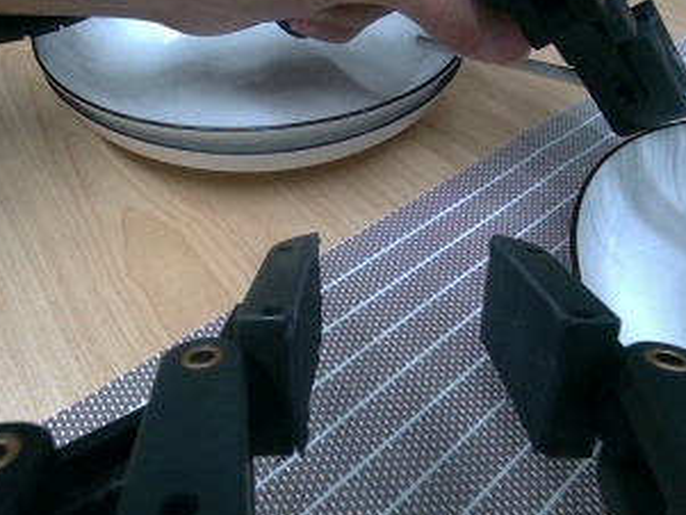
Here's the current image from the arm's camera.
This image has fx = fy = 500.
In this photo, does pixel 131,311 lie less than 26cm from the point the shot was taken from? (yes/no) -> yes
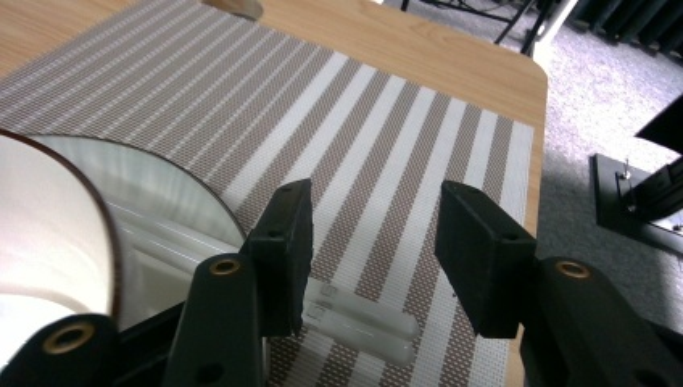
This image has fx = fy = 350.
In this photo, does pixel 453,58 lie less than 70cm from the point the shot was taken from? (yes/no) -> yes
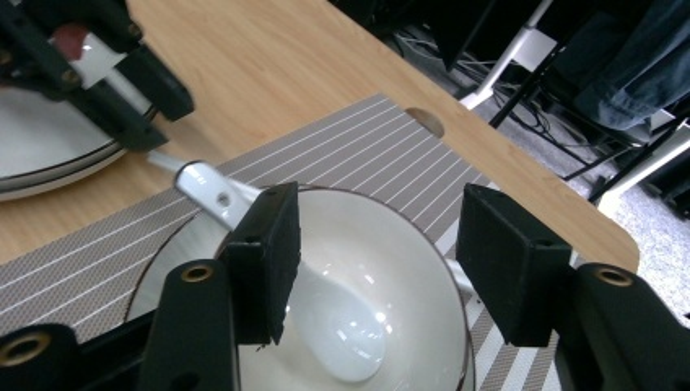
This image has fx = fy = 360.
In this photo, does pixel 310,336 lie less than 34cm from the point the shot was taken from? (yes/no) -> yes
